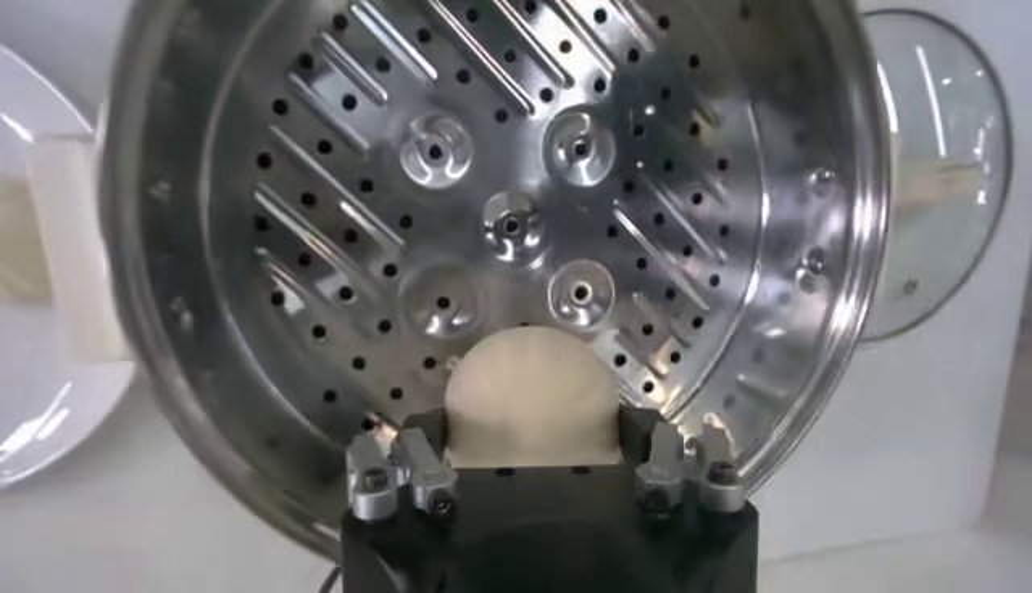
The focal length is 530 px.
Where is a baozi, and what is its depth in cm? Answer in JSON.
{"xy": [532, 395], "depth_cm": 21.6}
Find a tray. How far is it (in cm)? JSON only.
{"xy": [486, 210], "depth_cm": 25.7}
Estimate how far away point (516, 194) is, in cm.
25.8
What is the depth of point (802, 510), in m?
0.543
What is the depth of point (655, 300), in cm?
28.1
